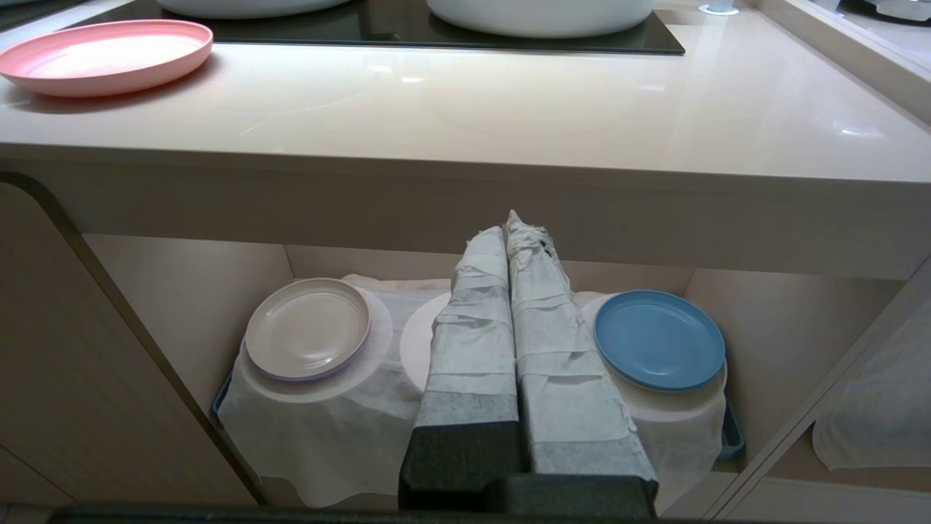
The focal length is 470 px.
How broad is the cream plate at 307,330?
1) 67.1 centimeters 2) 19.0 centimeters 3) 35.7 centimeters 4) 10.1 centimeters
2) 19.0 centimeters
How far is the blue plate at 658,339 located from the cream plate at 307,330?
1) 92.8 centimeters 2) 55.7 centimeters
2) 55.7 centimeters
